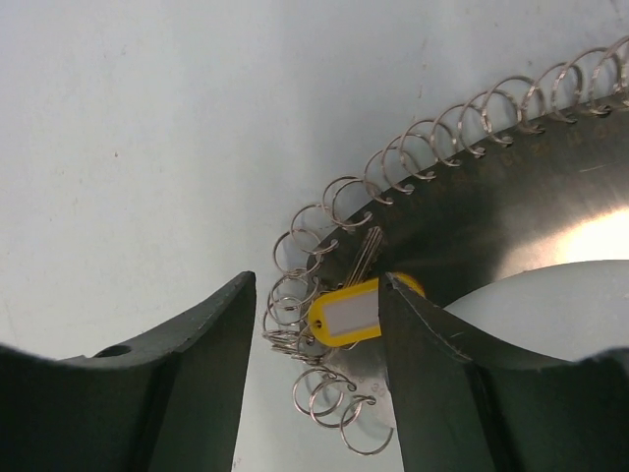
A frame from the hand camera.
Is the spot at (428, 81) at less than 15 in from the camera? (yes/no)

yes

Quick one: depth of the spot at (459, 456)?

approx. 7.0 cm

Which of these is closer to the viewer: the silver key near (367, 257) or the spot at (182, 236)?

the silver key near (367, 257)

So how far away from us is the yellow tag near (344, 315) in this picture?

approx. 16.6 cm

